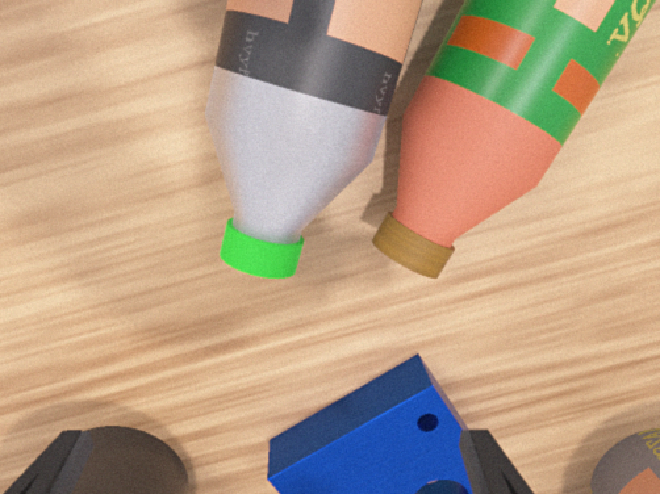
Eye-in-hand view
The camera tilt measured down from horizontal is 71 deg.
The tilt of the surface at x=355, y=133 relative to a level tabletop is 38 deg.
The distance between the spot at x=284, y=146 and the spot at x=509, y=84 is 3 in.
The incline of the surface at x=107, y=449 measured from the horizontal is 81 deg.
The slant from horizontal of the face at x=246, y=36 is 42 deg.
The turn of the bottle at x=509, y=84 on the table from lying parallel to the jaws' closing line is 63 deg.
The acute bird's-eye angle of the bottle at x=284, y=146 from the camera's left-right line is 74 deg.
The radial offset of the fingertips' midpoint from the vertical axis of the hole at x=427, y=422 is 4 in.
